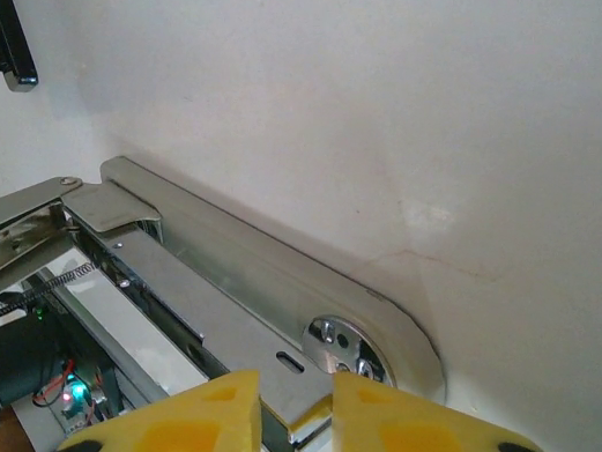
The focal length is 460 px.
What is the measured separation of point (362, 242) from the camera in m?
0.103

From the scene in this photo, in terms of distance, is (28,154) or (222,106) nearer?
(222,106)

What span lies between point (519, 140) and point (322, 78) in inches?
1.65

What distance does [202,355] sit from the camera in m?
0.116

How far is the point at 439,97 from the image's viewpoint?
0.078 meters

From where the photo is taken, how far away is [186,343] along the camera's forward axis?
0.123 metres

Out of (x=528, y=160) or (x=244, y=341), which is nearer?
(x=528, y=160)

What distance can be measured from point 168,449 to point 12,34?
229 millimetres

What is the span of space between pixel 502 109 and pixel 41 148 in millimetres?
273

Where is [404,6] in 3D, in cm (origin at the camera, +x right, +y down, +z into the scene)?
(1.8, -3.7, 7.7)

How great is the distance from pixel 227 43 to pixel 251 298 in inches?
2.69

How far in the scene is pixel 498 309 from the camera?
8.4 centimetres

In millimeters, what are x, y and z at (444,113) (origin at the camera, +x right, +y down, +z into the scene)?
(25, -19, 79)

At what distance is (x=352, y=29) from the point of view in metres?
0.086

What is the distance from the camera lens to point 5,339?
1.159 ft

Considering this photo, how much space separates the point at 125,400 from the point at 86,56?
0.854 ft

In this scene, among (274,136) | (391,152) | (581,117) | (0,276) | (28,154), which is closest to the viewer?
(581,117)

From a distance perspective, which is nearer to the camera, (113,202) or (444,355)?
(444,355)

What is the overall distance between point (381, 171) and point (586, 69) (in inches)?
1.54

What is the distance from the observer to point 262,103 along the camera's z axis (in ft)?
0.366

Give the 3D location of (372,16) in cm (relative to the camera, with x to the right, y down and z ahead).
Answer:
(1.3, -3.8, 8.2)

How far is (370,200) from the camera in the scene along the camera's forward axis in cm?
9.7

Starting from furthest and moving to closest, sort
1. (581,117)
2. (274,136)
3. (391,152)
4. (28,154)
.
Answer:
(28,154)
(274,136)
(391,152)
(581,117)
